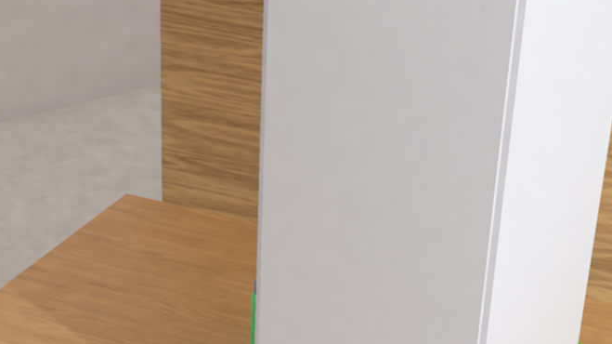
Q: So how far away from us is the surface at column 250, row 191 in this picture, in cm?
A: 202 cm.
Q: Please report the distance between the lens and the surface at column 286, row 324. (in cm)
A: 127 cm.
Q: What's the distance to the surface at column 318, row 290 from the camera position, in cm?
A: 123 cm.
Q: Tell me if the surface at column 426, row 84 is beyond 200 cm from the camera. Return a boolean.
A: False
